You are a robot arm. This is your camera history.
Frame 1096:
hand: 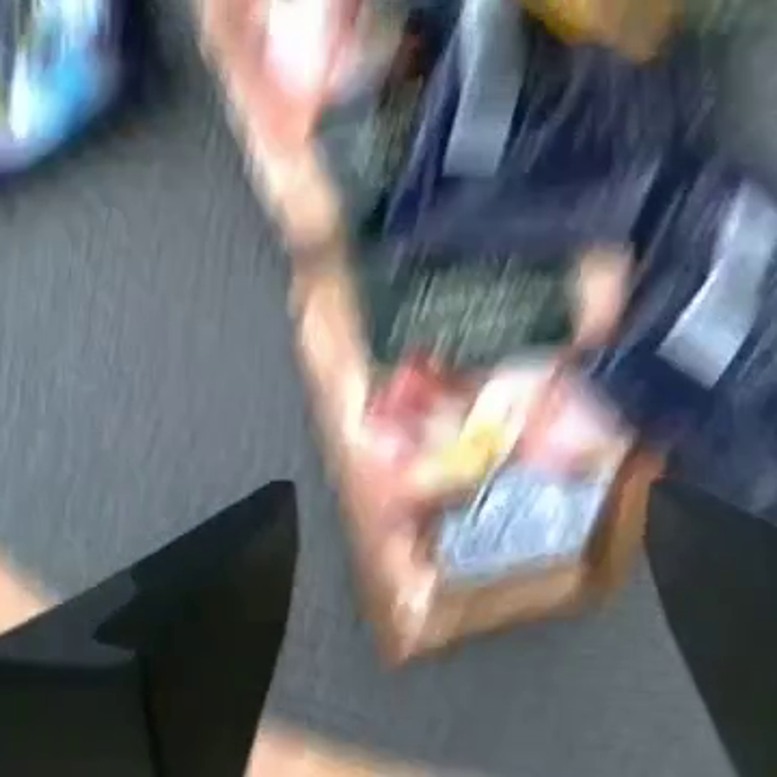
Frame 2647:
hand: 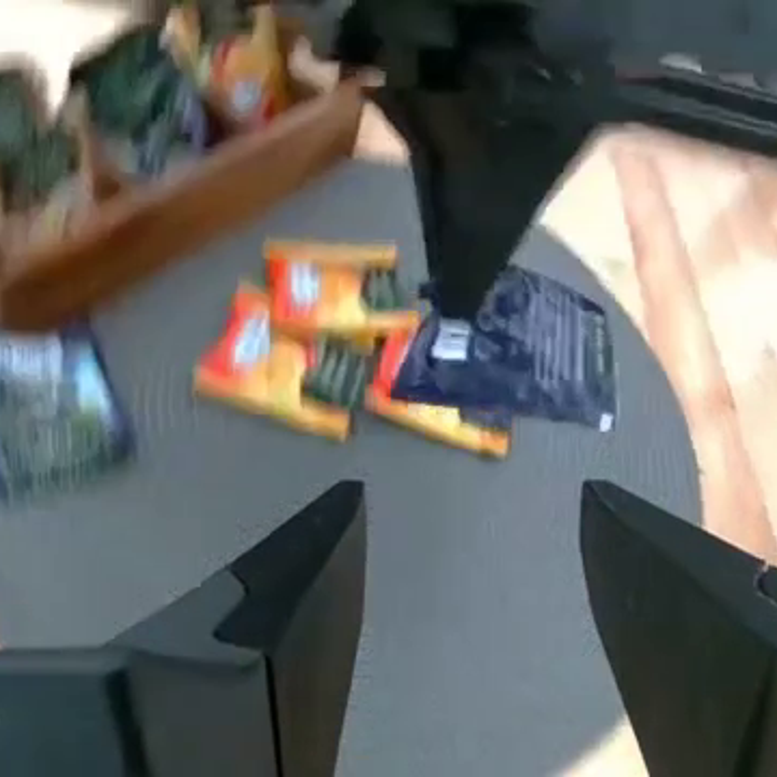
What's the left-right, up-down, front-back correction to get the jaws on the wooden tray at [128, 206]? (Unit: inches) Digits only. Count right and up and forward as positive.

(-5.5, +1.1, +9.0)

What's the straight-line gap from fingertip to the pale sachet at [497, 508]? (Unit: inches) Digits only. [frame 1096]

0.7

